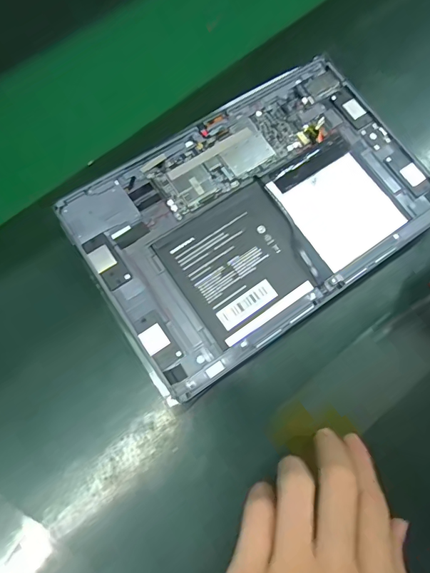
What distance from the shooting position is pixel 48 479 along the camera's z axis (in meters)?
0.288

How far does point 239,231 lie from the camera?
0.310 m

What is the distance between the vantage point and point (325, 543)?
19.5 centimetres

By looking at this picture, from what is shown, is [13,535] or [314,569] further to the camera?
[13,535]

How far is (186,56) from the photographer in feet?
4.515

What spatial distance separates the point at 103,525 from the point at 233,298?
16.6 cm

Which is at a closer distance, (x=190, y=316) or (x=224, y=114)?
(x=190, y=316)

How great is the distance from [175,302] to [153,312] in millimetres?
17

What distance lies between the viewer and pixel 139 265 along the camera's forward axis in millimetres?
303

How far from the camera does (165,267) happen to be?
303 mm

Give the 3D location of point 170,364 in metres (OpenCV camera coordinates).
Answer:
(-0.029, 0.051, 0.285)

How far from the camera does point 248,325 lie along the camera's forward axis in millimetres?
293

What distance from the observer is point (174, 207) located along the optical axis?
0.314 meters

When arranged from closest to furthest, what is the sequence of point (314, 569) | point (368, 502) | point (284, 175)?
point (314, 569) → point (368, 502) → point (284, 175)

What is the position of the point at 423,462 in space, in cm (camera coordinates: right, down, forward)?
(18.9, 15.9, 39.3)

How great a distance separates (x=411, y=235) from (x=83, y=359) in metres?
0.262

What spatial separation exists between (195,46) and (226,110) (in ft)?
3.985

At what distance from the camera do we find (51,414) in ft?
1.004

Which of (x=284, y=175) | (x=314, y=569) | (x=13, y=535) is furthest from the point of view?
(x=284, y=175)

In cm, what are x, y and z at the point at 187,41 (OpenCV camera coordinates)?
(-9.1, -79.5, 136.3)

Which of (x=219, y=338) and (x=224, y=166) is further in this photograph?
(x=224, y=166)

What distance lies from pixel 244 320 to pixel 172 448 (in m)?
0.098

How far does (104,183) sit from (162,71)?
1.248m
